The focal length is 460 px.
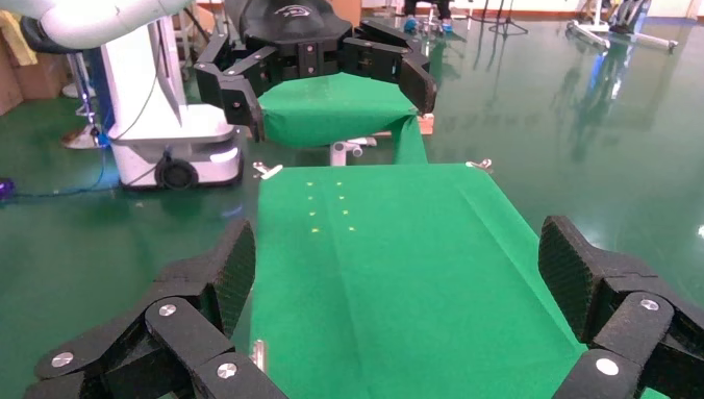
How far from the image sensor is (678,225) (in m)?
1.820

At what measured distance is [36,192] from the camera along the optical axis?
202.0 centimetres

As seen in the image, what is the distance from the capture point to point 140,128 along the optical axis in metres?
1.861

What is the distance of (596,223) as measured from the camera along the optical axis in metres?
1.848

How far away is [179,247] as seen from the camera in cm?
167.2

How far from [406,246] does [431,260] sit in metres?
0.061

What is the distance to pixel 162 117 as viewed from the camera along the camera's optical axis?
188.9cm

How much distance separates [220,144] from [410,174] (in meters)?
1.121

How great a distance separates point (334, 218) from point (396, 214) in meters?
0.132

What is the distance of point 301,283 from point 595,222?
1.548 metres

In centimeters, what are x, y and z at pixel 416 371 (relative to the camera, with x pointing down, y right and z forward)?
(24.2, 9.0, 63.3)

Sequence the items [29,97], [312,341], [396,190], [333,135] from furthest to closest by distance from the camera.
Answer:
[29,97] > [333,135] > [396,190] > [312,341]

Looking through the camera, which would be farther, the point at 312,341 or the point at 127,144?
the point at 127,144

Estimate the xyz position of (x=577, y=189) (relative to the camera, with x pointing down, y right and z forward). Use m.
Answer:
(-0.049, 1.054, 2.076)

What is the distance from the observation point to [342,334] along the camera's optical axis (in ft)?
2.243

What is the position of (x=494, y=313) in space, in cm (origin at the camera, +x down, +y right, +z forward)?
(18.4, 23.0, 72.5)

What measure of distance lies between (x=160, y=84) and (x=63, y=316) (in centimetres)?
92.2

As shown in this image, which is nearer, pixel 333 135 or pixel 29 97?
pixel 333 135

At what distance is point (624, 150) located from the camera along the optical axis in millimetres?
2373

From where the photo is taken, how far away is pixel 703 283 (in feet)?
5.028

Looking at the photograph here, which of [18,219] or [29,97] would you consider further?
[29,97]

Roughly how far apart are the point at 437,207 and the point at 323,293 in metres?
0.359

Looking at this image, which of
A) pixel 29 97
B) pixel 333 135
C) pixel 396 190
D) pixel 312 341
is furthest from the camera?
pixel 29 97
